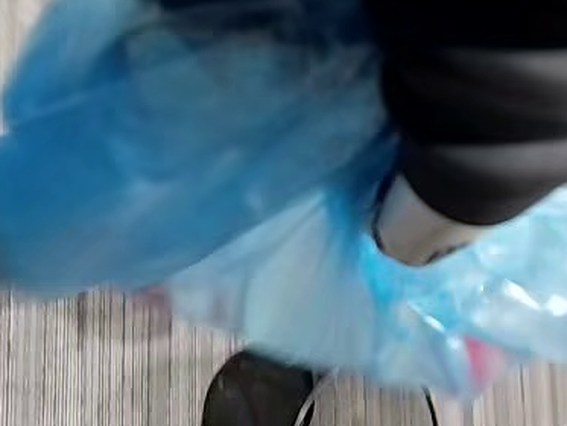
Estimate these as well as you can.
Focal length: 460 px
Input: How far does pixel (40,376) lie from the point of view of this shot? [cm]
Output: ~57.5 centimetres
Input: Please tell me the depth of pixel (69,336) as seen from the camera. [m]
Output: ~0.594 metres
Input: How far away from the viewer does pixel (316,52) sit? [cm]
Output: ~7.5 centimetres
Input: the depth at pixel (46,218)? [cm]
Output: ~10.1 centimetres
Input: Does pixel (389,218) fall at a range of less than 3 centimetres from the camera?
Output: No
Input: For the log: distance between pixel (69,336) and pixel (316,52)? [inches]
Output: ~24.1 inches
